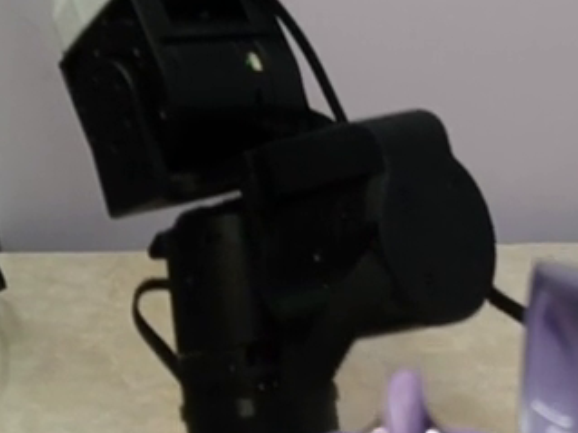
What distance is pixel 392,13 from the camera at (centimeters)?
~83.5 cm
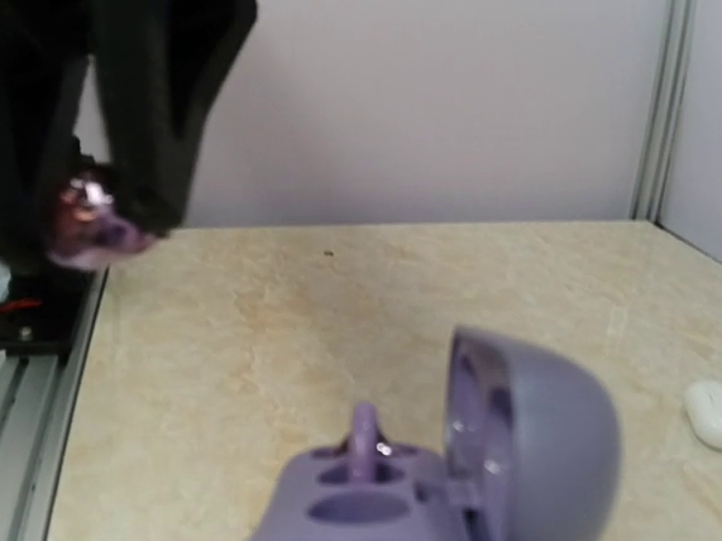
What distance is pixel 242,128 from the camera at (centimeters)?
~73.9 cm
